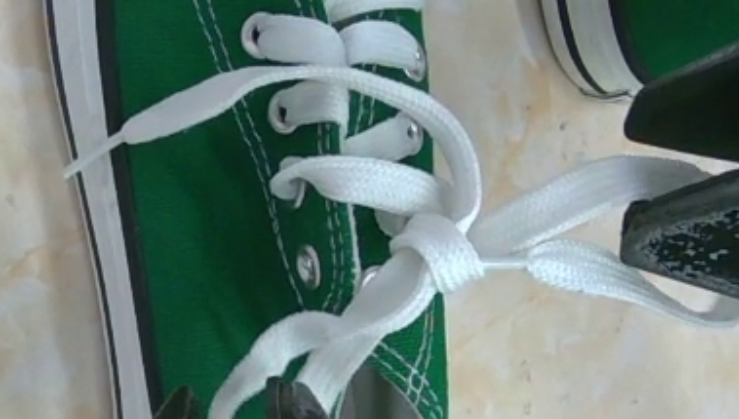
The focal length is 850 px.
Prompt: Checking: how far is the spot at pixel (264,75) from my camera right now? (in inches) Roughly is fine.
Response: 7 in

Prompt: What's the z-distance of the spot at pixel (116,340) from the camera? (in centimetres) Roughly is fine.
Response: 19 cm

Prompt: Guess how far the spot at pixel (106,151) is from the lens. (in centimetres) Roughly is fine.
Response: 18 cm

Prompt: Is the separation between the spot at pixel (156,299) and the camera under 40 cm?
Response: Yes

